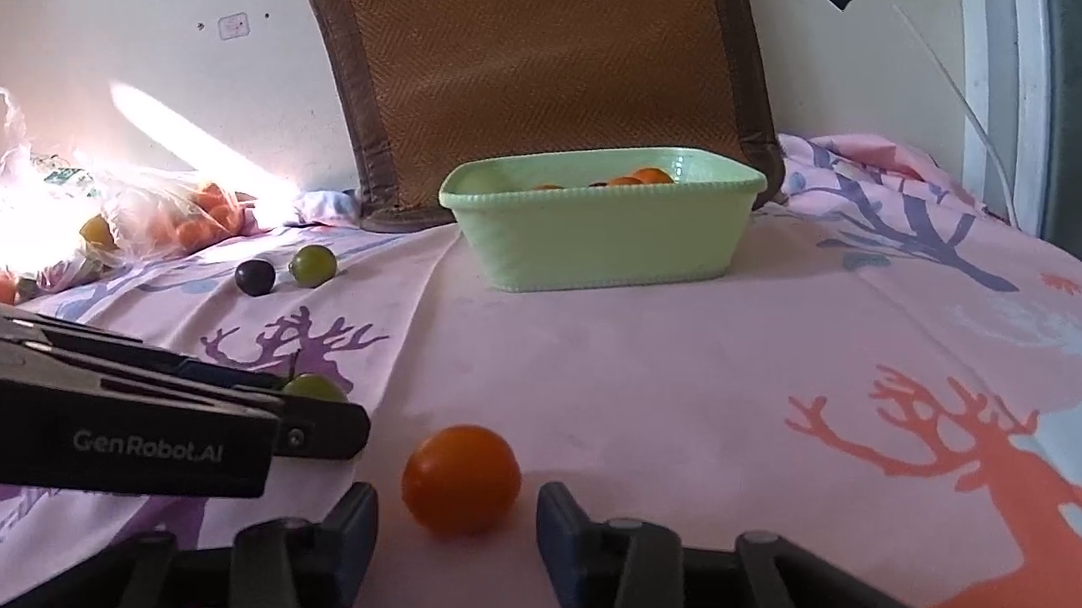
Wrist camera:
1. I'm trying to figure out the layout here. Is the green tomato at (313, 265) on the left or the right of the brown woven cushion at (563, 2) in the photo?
left
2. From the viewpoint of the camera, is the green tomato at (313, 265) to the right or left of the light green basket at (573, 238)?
left
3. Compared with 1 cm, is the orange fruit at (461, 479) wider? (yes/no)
yes
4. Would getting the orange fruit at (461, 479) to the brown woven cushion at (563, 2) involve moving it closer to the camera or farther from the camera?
farther
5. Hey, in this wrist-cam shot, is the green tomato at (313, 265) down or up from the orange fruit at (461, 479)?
up
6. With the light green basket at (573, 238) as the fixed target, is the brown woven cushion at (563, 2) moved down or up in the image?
down
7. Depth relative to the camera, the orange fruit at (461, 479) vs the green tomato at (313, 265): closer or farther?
closer
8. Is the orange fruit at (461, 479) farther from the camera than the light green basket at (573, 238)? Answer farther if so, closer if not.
closer
